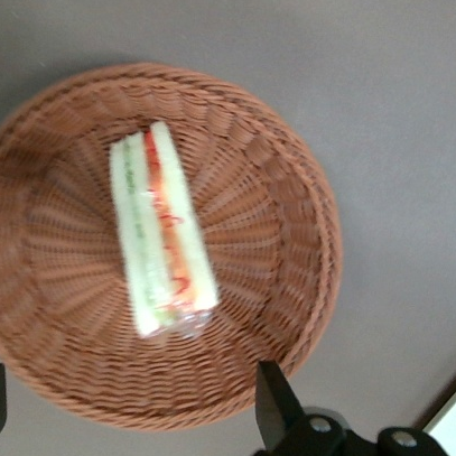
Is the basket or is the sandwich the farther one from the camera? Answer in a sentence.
The basket is farther.
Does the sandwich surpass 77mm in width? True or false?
false
